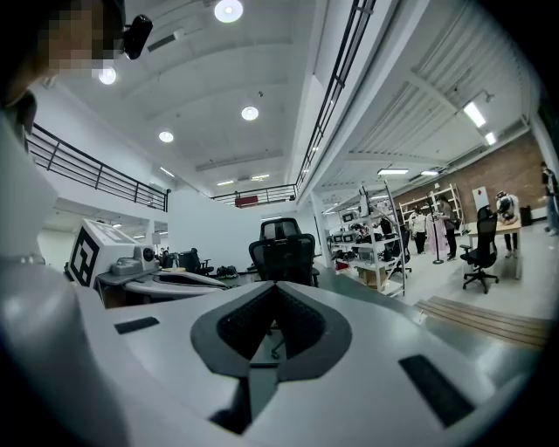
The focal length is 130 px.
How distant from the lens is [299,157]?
6364mm

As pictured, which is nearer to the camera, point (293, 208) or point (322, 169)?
point (322, 169)

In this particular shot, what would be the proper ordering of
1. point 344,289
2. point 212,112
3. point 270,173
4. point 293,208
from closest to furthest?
1. point 344,289
2. point 212,112
3. point 293,208
4. point 270,173

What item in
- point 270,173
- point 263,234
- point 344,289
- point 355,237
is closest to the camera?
point 263,234

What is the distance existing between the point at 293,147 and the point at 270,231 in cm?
560.7

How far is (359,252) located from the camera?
237.7 centimetres

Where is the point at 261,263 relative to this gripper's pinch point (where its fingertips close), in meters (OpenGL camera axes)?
(-0.110, -0.314, -0.936)

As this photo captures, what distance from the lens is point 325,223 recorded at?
3781mm

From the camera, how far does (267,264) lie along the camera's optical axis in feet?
3.420

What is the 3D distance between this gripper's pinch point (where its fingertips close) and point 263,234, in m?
0.991

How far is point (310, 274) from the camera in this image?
1.054m

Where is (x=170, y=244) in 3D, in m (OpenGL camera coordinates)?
(-4.166, -1.058, -4.379)

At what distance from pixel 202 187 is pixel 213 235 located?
5.358 meters

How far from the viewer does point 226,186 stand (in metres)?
9.497

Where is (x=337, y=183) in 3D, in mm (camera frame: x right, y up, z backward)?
(2235, 1253, -4449)

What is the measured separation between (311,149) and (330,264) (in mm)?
3628

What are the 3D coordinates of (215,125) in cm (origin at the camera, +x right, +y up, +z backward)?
(-251.2, 386.7, -453.5)

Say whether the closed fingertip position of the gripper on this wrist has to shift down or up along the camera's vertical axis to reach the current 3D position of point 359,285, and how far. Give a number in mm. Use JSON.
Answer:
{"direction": "down", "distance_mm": 1165}

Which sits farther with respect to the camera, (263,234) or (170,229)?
(170,229)

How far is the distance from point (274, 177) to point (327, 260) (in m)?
7.802

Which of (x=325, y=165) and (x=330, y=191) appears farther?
(x=330, y=191)

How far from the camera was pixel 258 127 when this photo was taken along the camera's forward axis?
17.120 ft

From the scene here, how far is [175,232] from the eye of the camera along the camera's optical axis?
4.500 m

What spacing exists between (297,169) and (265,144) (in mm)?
2412

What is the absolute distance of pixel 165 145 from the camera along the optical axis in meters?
4.609

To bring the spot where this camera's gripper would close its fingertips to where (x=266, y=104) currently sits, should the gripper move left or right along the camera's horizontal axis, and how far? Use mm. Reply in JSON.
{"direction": "left", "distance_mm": 329}

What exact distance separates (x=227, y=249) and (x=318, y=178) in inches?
149.96
